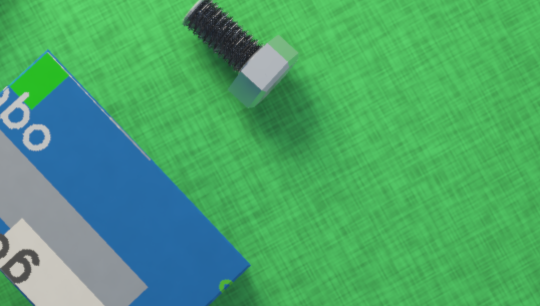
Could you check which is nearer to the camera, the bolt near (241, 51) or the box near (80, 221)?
The box.
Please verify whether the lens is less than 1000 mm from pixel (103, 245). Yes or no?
Yes.
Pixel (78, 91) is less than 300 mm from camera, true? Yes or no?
No.
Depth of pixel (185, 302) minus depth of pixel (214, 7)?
-149 mm.
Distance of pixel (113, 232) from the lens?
414 mm.
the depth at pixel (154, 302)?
413 mm.
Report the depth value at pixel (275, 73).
552 mm.
